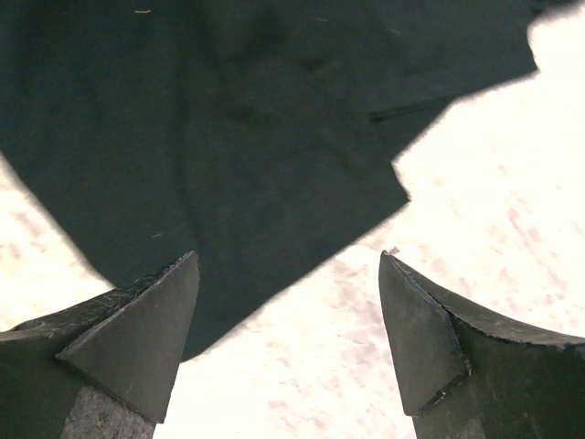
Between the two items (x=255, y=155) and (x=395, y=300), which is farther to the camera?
(x=255, y=155)

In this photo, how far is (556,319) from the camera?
0.303 metres

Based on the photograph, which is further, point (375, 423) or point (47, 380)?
point (375, 423)

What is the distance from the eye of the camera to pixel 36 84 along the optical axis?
0.855ft

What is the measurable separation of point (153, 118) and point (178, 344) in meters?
0.195

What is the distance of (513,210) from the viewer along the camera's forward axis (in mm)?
291

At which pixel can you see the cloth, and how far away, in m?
[229,137], 0.270 m

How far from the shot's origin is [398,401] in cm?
30.3

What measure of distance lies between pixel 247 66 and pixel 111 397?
0.781 ft

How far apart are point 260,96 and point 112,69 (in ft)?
0.361

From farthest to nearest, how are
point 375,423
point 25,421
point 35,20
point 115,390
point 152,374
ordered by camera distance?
point 375,423, point 35,20, point 152,374, point 115,390, point 25,421

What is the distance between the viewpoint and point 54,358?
0.063m

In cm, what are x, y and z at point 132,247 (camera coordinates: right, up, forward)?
(-12.8, -2.3, 27.5)

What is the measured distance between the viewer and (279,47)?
10.39 inches

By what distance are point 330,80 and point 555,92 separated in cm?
18.1

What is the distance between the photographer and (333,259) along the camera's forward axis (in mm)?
289

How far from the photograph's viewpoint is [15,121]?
0.263m

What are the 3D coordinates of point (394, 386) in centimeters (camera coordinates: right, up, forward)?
(8.0, -14.2, 30.2)
